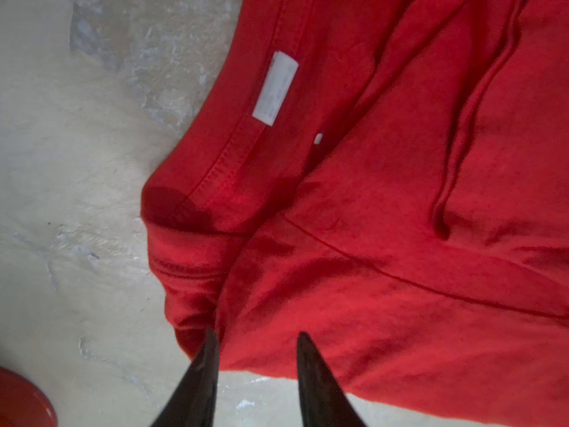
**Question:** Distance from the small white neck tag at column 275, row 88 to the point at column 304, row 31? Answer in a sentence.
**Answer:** The distance from the point at column 304, row 31 to the small white neck tag at column 275, row 88 is 0.024m.

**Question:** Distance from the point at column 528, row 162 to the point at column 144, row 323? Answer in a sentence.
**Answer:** The distance from the point at column 144, row 323 to the point at column 528, row 162 is 0.214m.

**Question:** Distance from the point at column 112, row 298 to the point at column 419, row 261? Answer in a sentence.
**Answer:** The distance from the point at column 419, row 261 to the point at column 112, row 298 is 0.172m.

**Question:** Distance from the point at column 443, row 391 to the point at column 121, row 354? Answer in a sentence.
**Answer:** The distance from the point at column 121, row 354 to the point at column 443, row 391 is 0.209m.

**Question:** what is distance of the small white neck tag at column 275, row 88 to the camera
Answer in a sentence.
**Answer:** The small white neck tag at column 275, row 88 is at a depth of 0.101m.

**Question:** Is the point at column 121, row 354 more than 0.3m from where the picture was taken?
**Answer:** No.

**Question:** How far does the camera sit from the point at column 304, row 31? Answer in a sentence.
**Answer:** The z-distance from the camera to the point at column 304, row 31 is 0.099m.

